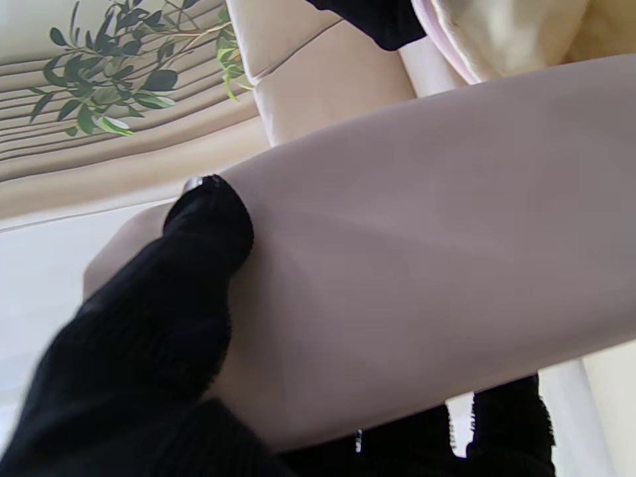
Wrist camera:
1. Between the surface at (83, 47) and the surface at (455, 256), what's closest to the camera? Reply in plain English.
the surface at (455, 256)
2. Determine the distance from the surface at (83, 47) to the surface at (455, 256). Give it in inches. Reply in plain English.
Straight line: 27.5 inches.
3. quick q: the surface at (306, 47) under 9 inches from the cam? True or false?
false
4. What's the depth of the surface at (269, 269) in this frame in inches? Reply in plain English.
Around 4.0 inches.
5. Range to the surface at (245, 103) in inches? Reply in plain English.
Depth: 21.9 inches.
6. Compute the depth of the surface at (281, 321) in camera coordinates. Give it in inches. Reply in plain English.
Approximately 3.7 inches.
